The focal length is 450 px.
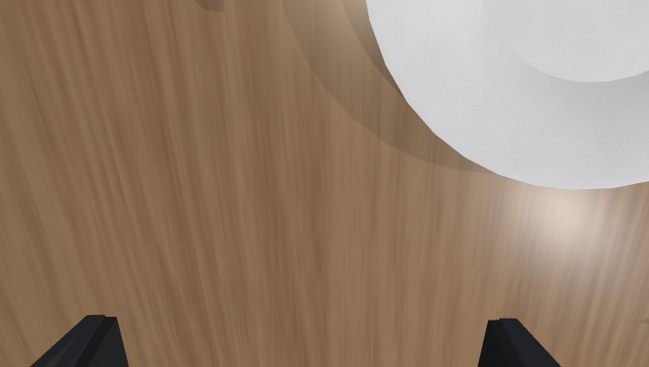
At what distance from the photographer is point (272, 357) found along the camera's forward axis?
21.9 centimetres

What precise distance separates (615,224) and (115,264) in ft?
0.691

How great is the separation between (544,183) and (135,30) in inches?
5.96

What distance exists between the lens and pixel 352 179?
178 millimetres

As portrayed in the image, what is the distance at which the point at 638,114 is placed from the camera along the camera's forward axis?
15.5cm

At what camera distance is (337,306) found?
0.674 feet

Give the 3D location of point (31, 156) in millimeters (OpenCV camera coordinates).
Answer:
(-110, -10, 174)

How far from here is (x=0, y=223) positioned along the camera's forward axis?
0.187 meters

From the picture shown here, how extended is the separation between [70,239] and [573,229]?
209mm

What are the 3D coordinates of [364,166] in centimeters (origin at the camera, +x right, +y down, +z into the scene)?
(1.5, -0.6, 17.5)

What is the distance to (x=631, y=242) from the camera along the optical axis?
19.0 cm

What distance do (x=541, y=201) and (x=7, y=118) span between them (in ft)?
0.673

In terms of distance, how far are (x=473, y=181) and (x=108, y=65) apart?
0.140 m

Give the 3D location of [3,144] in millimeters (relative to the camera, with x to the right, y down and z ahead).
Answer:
(-119, -14, 172)

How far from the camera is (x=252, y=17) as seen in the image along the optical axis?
0.152 metres

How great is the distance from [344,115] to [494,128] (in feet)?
0.173

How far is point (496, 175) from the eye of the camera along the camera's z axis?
177mm

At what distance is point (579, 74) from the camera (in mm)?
155
